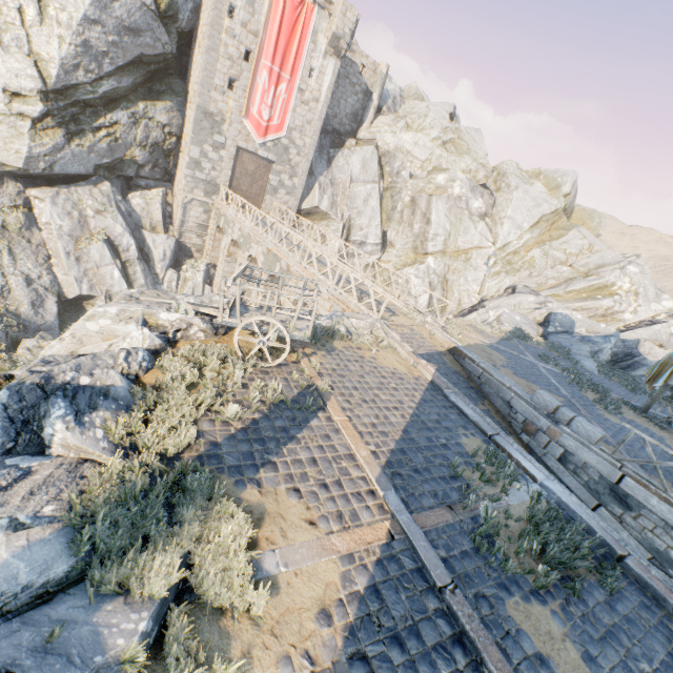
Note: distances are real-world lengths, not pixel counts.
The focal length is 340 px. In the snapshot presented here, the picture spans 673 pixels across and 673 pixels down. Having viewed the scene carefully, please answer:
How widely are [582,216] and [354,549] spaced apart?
41.0 meters

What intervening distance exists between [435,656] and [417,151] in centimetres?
3524

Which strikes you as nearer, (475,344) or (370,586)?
(370,586)

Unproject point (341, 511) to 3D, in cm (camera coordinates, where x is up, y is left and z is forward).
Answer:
(-252, -7, 485)

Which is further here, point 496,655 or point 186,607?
point 496,655

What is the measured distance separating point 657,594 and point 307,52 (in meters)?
30.2

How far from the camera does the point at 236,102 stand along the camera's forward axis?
72.5ft

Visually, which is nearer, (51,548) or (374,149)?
(51,548)

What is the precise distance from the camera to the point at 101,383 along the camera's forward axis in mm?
5141

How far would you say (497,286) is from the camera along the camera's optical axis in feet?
93.1

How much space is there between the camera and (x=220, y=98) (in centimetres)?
2148

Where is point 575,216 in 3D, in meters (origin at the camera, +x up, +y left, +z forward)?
(12.19, -24.22, 34.06)

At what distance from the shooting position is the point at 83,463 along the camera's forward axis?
4.03 metres

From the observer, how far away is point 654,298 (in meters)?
23.8

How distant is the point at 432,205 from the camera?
29.9 meters

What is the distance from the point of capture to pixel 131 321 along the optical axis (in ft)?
21.0

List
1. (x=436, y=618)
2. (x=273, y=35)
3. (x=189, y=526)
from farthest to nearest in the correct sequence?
(x=273, y=35) → (x=436, y=618) → (x=189, y=526)

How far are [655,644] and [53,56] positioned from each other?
91.9 ft

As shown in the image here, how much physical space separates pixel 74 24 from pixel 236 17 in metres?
8.54

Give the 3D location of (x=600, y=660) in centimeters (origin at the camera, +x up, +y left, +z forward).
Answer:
(-410, -334, 425)

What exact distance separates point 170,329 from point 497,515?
7.03 meters

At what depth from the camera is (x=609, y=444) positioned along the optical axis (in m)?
10.6

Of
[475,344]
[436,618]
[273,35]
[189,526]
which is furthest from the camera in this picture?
[273,35]
